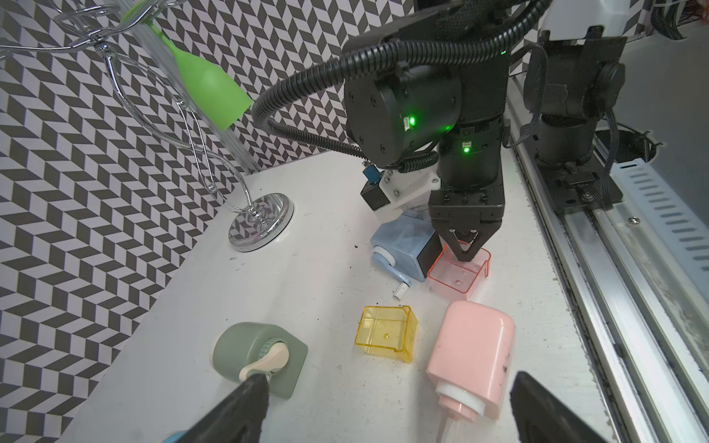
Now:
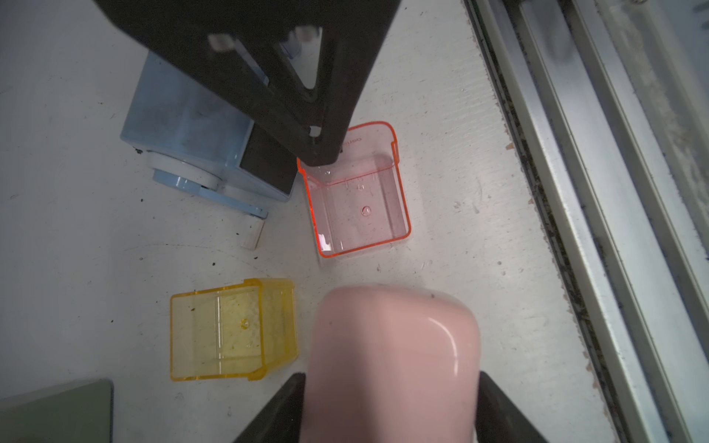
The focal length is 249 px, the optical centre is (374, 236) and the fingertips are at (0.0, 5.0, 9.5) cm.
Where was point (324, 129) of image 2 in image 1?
[469, 249]
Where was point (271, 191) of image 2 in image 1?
[419, 273]
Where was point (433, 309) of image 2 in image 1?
[493, 311]
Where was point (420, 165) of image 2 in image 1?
[499, 278]
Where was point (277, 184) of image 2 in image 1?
[423, 271]
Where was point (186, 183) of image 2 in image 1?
[385, 261]
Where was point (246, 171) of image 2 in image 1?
[417, 260]
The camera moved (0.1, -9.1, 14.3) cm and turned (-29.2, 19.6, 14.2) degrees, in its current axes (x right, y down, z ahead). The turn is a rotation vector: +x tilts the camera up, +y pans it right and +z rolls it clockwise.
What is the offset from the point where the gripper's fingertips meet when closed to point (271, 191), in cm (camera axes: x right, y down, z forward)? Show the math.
In image 1: (419, 273)
Lens distortion: small
Corrected for the turn = (419, 273) rotated by (29.2, -19.6, -14.2) degrees = (323, 140)
Parallax in x = 323 - 271 = 52 px
Pixels from centre = 323 - 374 = -51 px
Depth = (focal length * move right - pixels from centre * move ahead) / parallax = (249 * 0.1 - (-51) * 14.3) / 52 = (24.9 - (-729.3)) / 52 = 754.2 / 52 = 14.5 cm
Right of the camera: about -6.1 cm
Down from the camera: about -2.5 cm
Offset = (right, down, depth) - fingertips = (-6.1, -2.5, 14.5) - (0.0, 5.0, 9.5) = (-6.1, -7.5, 5.0) cm
Between the fingers? no
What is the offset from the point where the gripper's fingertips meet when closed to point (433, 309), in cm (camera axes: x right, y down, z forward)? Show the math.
In image 1: (493, 311)
Lens distortion: small
Corrected for the turn = (493, 311) rotated by (29.2, -19.6, -14.2) degrees = (397, 161)
Parallax in y = 161 - 309 = -148 px
Pixels from centre = 161 - 236 = -75 px
Depth = (focal length * move down - pixels from centre * move ahead) / parallax = (249 * (-9.1) - (-75) * 14.3) / (-148) = (-2265.9 - (-1072.5)) / (-148) = -1193.4 / (-148) = 8.1 cm
Right of the camera: about 1.9 cm
Down from the camera: about 2.2 cm
Offset = (right, down, depth) - fingertips = (1.9, 2.2, 8.1) - (0.0, 5.0, 9.5) = (1.9, -2.8, -1.4) cm
Between the fingers? no
